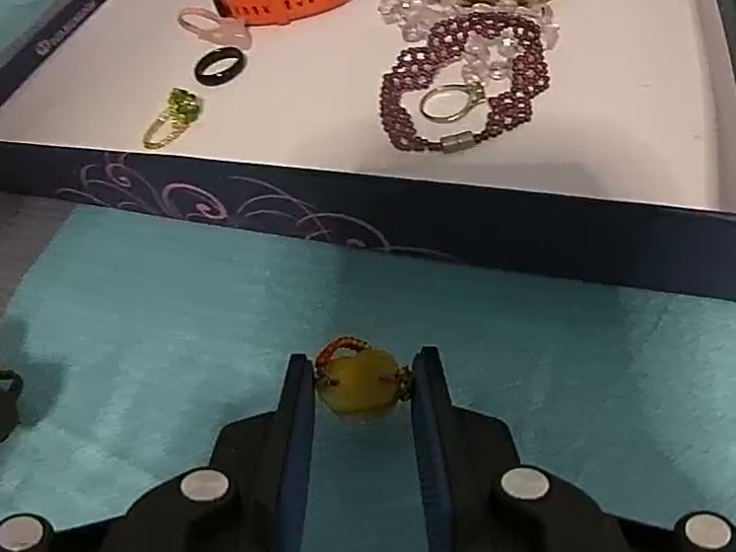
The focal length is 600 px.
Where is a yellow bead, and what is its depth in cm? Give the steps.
Location: (363, 397)
Opposite edges: (361, 339), (361, 418)
Size in pixels = 418 − 339 = 79 px
Real size ≈ 1.7 cm
Depth = focal length × real size / size in pixels = 600 × 1.7 / 79 = 12.9 cm
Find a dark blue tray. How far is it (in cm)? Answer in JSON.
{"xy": [355, 221], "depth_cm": 15.7}
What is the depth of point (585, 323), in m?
0.138
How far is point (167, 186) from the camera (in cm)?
17.6
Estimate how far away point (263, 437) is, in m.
0.095
